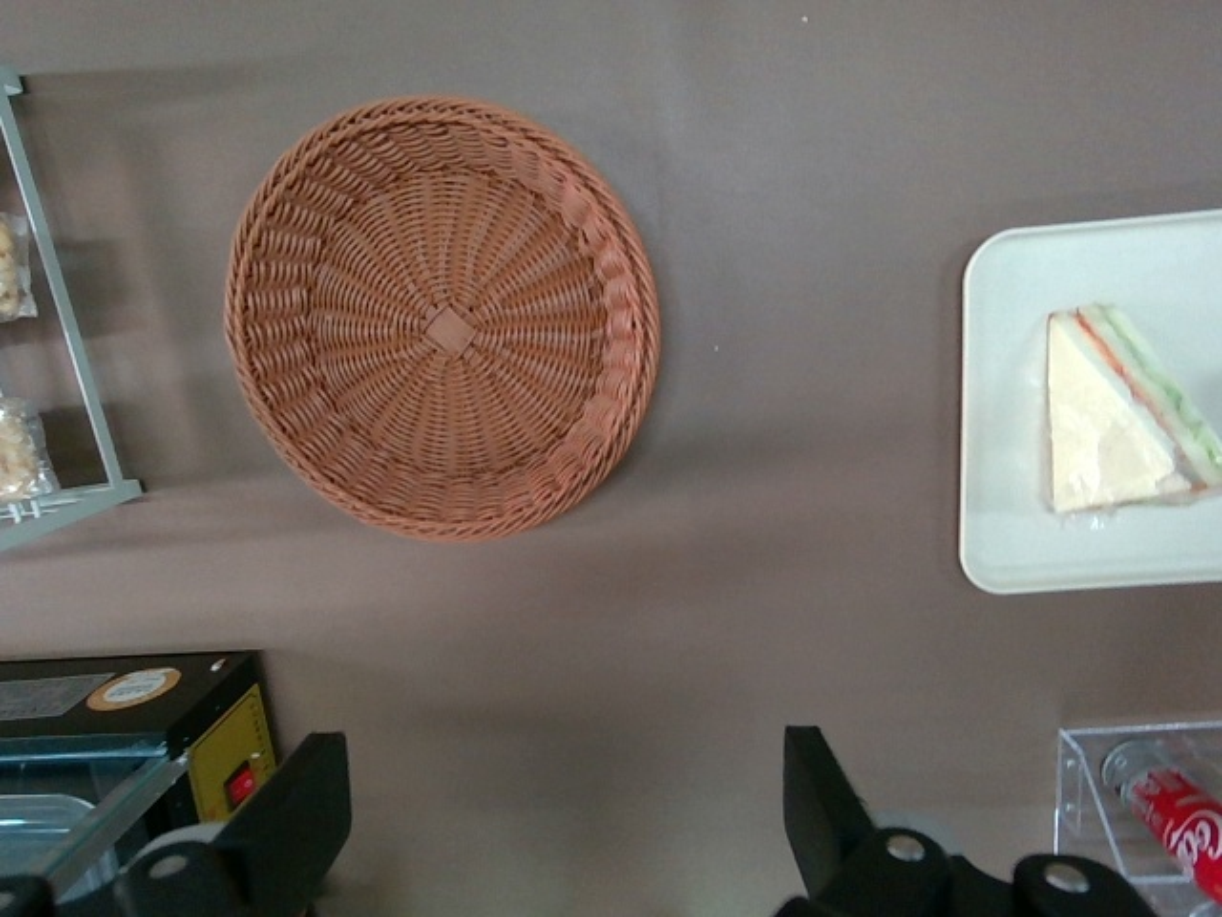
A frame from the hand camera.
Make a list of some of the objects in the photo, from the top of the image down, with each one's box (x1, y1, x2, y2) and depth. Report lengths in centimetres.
light blue metal rack: [0, 65, 143, 550]; 51.6 cm
round wicker basket: [225, 97, 659, 541]; 53.4 cm
white square plate: [960, 210, 1222, 592]; 50.4 cm
plastic wrapped snack: [0, 212, 36, 321]; 47.8 cm
sandwich: [1046, 306, 1222, 514]; 52.6 cm
plastic wrapped snack: [0, 397, 57, 504]; 49.3 cm
clear acrylic box: [1054, 722, 1222, 917]; 60.9 cm
red soda bottle: [1100, 739, 1222, 902]; 53.6 cm

